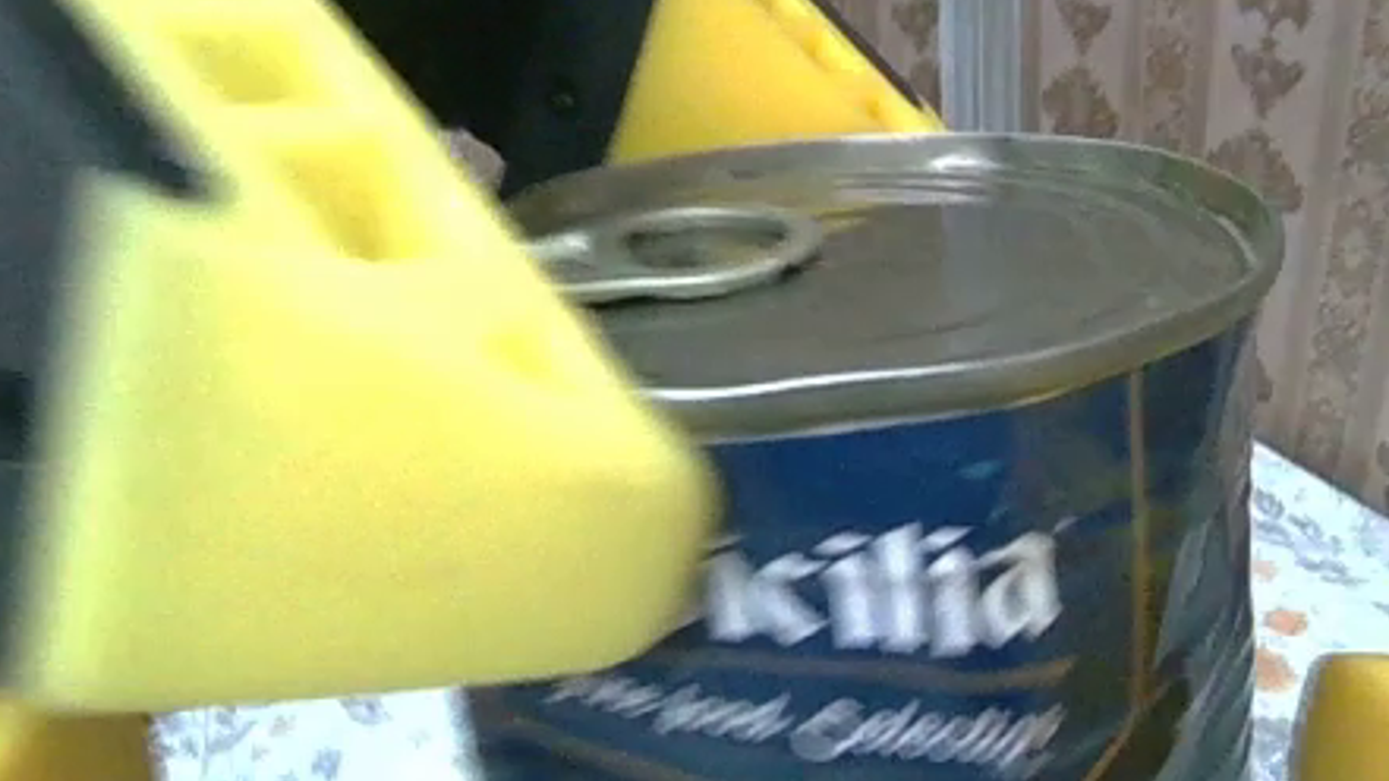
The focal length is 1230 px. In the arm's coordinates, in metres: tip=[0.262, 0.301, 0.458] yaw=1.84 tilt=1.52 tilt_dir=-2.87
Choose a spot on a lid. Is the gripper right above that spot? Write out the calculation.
Lid: pixel (943, 272)
Spot straight below the gripper: (727, 725)
Error right in the image ≈ 0.019 m
Error up in the image ≈ 0.017 m
Image right, in the arm's axes = (cos(yaw), sin(yaw)) = (cos(1.84), sin(1.84)) = (-0.266, 0.964)
Image up, in the arm's axes = (-sin(yaw), cos(yaw)) = (-0.964, -0.266)
Move = error right * image right + error up * image up = 0.019 * (-0.266, 0.964) + 0.017 * (-0.964, -0.266) = (-0.021, 0.014) m
Goal = tip + move = (0.262, 0.301) + (-0.021, 0.014) = (0.241, 0.315) m
Length of the move = sqrt((-0.021)^2 + 0.014^2) = 0.025 m
Lined up (within 0.02 m)? 0.025 >= 0.02, so no
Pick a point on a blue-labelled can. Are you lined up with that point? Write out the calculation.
Blue-labelled can: pixel (924, 763)
Spot straight below the gripper: (727, 725)
Error right in the image ≈ 0.013 m
Error up in the image ≈ -0.009 m
Image right, in the arm's axes = (cos(yaw), sin(yaw)) = (cos(1.84), sin(1.84)) = (-0.266, 0.964)
Image up, in the arm's axes = (-sin(yaw), cos(yaw)) = (-0.964, -0.266)
Move = error right * image right + error up * image up = 0.013 * (-0.266, 0.964) + (-0.009) * (-0.964, -0.266) = (0.005, 0.015) m
Goal = tip + move = (0.262, 0.301) + (0.005, 0.015) = (0.267, 0.316) m
Length of the move = sqrt(0.005^2 + 0.015^2) = 0.016 m
Lined up (within 0.02 m)? 0.016 < 0.02, so yes
